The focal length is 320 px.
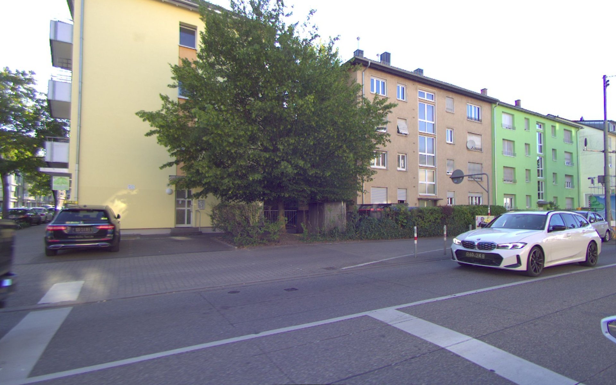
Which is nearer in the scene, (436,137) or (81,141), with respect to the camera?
(81,141)

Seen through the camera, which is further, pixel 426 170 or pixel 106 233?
pixel 426 170

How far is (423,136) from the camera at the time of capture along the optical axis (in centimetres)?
2710

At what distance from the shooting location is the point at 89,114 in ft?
49.4

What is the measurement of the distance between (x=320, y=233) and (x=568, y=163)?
42.5 m

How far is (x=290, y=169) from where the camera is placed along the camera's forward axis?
10.8 metres

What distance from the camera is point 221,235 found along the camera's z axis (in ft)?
45.2

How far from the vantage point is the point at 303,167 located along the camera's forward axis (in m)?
12.2

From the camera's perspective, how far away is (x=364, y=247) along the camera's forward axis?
11178 millimetres

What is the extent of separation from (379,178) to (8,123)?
25.7 meters

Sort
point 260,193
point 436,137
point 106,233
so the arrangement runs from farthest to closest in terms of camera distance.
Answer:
1. point 436,137
2. point 260,193
3. point 106,233

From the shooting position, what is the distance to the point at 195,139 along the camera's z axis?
1208cm

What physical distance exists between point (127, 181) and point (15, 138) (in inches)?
451

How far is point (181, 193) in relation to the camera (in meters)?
17.3

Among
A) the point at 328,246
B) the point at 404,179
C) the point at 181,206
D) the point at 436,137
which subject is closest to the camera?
the point at 328,246

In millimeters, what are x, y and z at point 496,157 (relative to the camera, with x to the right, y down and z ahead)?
(18838, -3605, 32002)

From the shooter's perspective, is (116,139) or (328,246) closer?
(328,246)

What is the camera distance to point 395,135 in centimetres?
2530

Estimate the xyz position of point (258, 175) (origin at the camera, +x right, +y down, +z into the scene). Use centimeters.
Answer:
(-173, -63, 1044)

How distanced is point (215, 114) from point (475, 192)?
28277 mm

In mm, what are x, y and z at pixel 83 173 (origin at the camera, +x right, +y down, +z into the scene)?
(-10684, -975, 14913)

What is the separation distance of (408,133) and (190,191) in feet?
60.0

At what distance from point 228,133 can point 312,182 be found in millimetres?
4818
